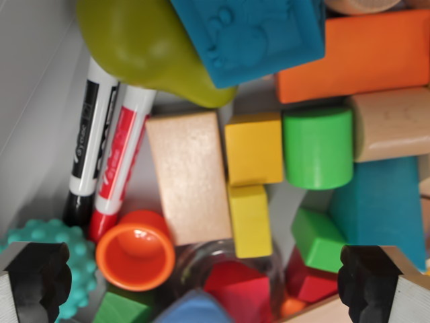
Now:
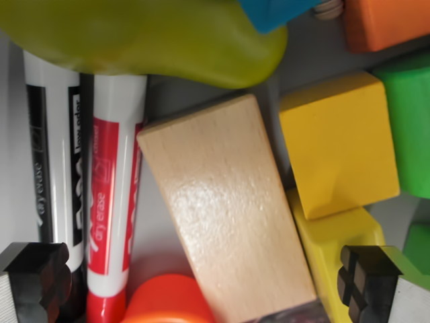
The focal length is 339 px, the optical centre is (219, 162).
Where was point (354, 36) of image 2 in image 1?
[277, 90]
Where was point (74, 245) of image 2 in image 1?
[93, 178]
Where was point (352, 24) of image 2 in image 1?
[277, 84]
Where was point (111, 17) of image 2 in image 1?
[150, 68]
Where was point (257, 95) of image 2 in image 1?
[218, 113]
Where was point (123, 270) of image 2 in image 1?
[120, 200]
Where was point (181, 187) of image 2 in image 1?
[165, 155]
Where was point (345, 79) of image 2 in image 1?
[268, 113]
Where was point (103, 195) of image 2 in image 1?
[118, 151]
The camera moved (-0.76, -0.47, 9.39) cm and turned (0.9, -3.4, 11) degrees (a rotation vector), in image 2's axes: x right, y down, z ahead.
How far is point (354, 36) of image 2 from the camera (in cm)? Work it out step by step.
Same point in image 1: (277, 90)
Lens distortion: small
Without the rotation = (277, 90) rotated by (-0.9, 3.4, -11) degrees = (283, 83)
Disparity in x = 283 - 354 = -71 px
Pixels from centre = 283 - 219 = 64 px
Depth = (focal length * move right - pixels from centre * move ahead) / disparity = (339 * (-0.76) - 64 * 9.39) / (-71) = (-257.64 - 600.96) / (-71) = -858.6 / (-71) = 12.1 cm
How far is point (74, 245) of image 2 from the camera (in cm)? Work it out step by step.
Same point in image 1: (93, 178)
Lens distortion: small
Without the rotation = (93, 178) rotated by (-0.9, 3.4, -11) degrees = (121, 204)
Disparity in x = 121 - 74 = 47 px
Pixels from centre = 121 - 219 = -98 px
Depth = (focal length * move right - pixels from centre * move ahead) / disparity = (339 * (-0.76) - (-98) * 9.39) / 47 = (-257.64 - (-920.22)) / 47 = 662.58 / 47 = 14.1 cm
